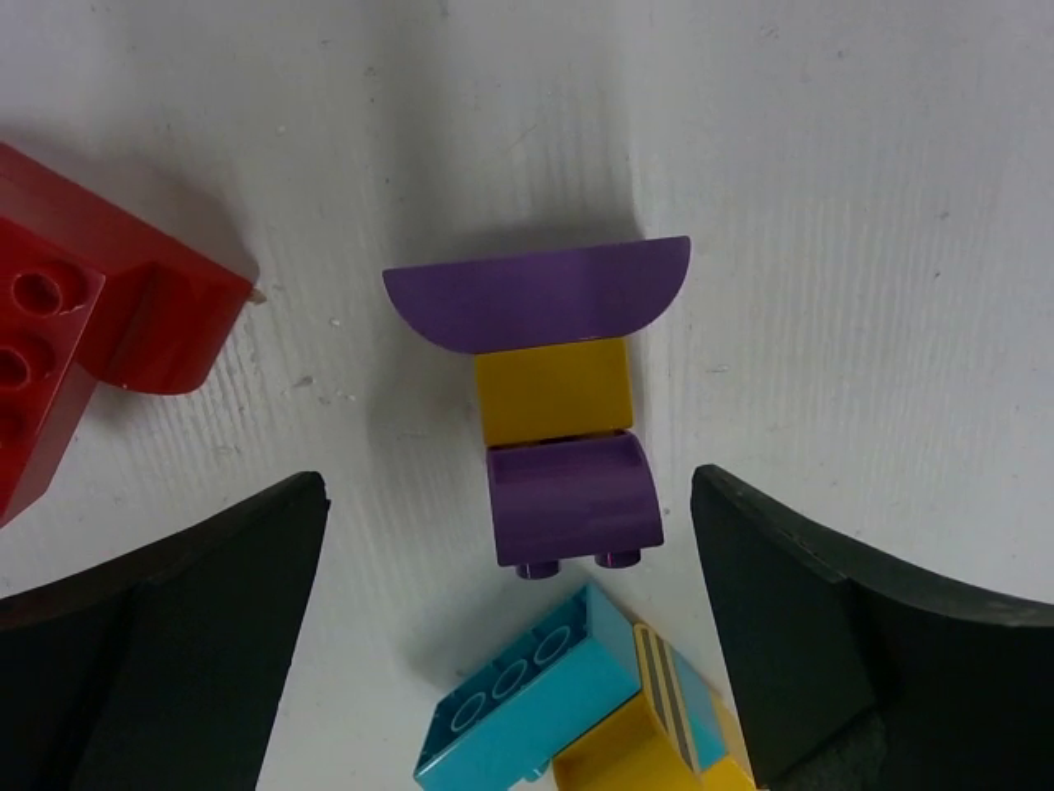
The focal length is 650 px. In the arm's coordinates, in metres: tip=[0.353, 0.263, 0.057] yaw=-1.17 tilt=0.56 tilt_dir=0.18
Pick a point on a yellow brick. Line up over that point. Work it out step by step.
Yellow brick: at (568, 388)
Going straight down, the gripper lands at: (507, 484)
Error right in the image ≈ 0.013 m
Error up in the image ≈ 0.025 m
Image right, in the arm's axes = (cos(yaw), sin(yaw)) = (cos(-1.17), sin(-1.17)) = (0.390, -0.921)
Image up, in the arm's axes = (-sin(yaw), cos(yaw)) = (0.921, 0.390)
Move = error right × image right + error up × image up = 0.013 × (0.390, -0.921) + 0.025 × (0.921, 0.390) = (0.028, -0.002) m
Goal = tip + move = (0.353, 0.263) + (0.028, -0.002) = (0.381, 0.261) m
Distance to move = √(0.028² + (-0.002)²) = 0.028 m
Lined up already (within 0.02 m)? 0.028 ≥ 0.02, so no
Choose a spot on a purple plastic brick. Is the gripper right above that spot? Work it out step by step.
Purple plastic brick: at (529, 300)
Going straight down, the gripper lands at: (507, 484)
Error right in the image ≈ 0.006 m
Error up in the image ≈ 0.043 m
Image right, in the arm's axes = (cos(yaw), sin(yaw)) = (cos(-1.17), sin(-1.17)) = (0.390, -0.921)
Image up, in the arm's axes = (-sin(yaw), cos(yaw)) = (0.921, 0.390)
Move = error right × image right + error up × image up = 0.006 × (0.390, -0.921) + 0.043 × (0.921, 0.390) = (0.042, 0.011) m
Goal = tip + move = (0.353, 0.263) + (0.042, 0.011) = (0.395, 0.274) m
Distance to move = √(0.042² + 0.011²) = 0.043 m
Lined up (within 0.02 m)? 0.043 ≥ 0.02, so no
